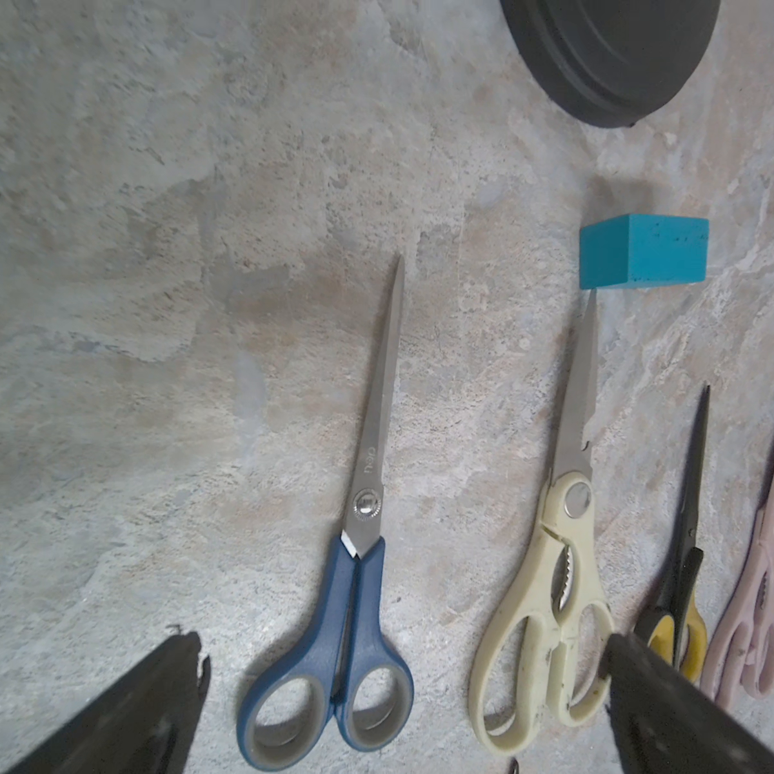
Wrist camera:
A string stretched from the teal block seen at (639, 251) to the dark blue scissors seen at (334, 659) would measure 18.3 centimetres.
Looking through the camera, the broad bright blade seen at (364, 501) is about 15.5 centimetres away.
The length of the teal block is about 5.4 centimetres.
